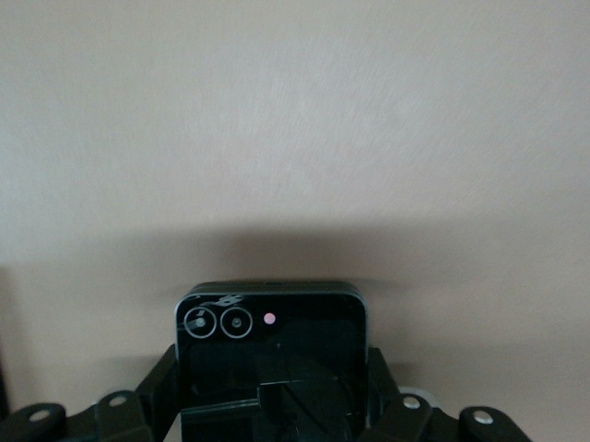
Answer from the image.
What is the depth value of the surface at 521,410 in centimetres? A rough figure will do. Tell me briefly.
About 15 cm.
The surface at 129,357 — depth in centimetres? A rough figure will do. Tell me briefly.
Its depth is about 16 cm.
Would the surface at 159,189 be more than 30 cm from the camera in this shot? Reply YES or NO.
NO
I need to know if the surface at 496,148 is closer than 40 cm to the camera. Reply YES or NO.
YES
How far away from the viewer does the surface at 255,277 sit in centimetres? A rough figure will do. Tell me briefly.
15 cm, roughly.
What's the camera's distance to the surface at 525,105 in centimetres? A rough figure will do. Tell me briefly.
Estimated at 14 cm.
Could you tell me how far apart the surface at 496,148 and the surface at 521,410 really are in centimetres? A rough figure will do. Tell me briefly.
Somewhere around 11 cm.
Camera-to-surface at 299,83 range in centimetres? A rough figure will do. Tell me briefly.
Close to 14 cm.
